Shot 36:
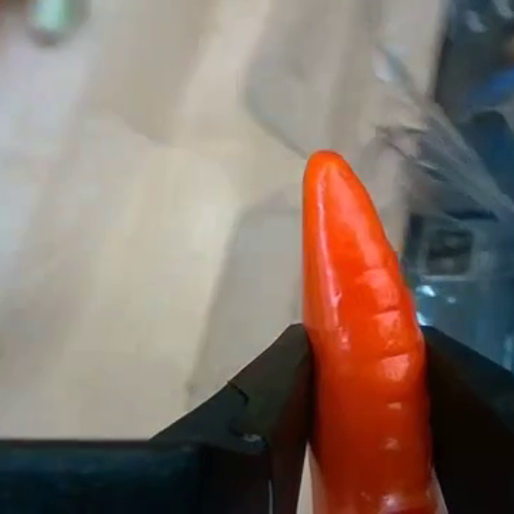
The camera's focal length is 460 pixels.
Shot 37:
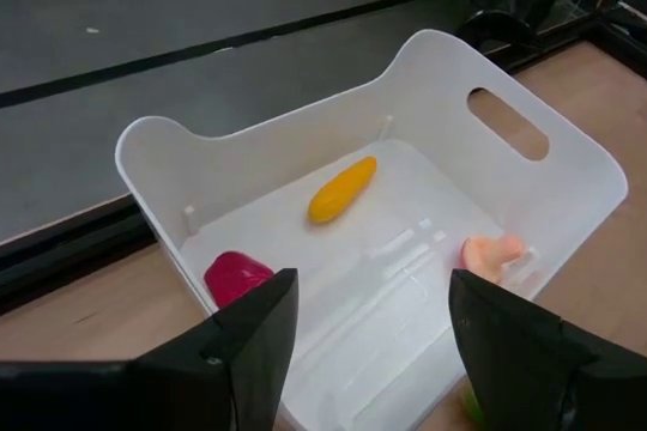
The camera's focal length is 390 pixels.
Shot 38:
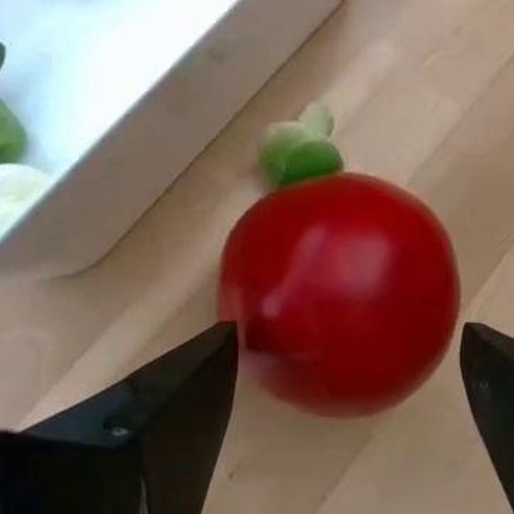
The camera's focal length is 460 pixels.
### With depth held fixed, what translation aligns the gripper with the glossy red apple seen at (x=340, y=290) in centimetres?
Left: 0.3 cm, up: 1.4 cm

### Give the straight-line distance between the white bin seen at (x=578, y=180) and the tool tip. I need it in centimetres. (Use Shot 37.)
15.4 cm

